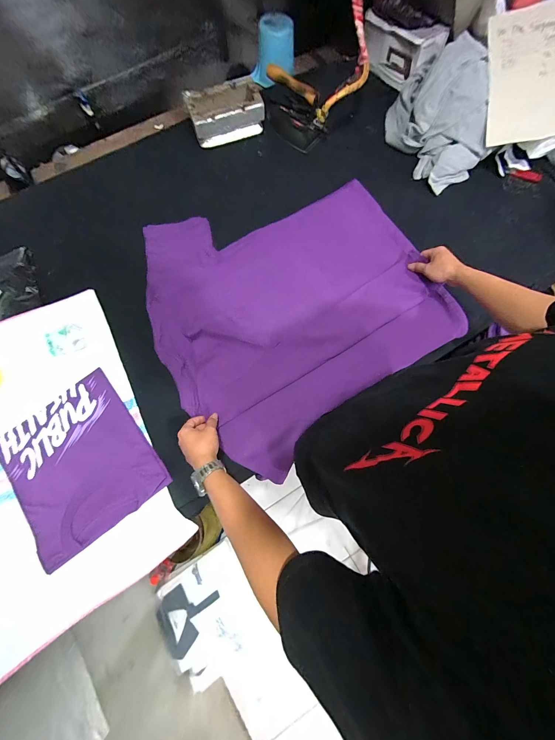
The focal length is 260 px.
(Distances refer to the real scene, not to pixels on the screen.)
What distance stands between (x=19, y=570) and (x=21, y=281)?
0.699 meters

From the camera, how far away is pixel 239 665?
1020mm

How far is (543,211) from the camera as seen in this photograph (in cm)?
73.9

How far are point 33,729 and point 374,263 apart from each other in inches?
52.86

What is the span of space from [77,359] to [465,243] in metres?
1.120

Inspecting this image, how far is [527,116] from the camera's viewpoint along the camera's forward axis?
696 millimetres

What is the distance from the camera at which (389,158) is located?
31.36 inches

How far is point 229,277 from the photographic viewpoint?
69.5cm

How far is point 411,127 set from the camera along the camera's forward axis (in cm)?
75.1

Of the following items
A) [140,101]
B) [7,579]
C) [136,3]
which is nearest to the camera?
[7,579]

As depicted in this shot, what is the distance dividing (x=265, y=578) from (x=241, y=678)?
1.205m

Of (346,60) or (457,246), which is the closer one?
(457,246)

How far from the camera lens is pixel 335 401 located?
0.630 m

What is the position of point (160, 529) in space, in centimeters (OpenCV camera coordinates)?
(-31.2, 42.3, 69.4)

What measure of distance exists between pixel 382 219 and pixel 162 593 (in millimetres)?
1541

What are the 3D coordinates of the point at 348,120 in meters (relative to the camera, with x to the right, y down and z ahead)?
(0.205, -0.732, 0.766)

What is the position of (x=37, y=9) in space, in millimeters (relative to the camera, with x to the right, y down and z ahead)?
(-680, -1020, 726)

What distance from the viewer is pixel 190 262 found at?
2.304ft

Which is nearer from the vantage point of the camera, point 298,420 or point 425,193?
point 298,420

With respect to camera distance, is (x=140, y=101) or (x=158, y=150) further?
(x=140, y=101)

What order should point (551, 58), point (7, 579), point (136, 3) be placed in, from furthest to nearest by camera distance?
1. point (136, 3)
2. point (551, 58)
3. point (7, 579)

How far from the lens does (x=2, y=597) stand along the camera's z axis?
566 mm

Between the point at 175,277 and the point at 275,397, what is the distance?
0.415 m
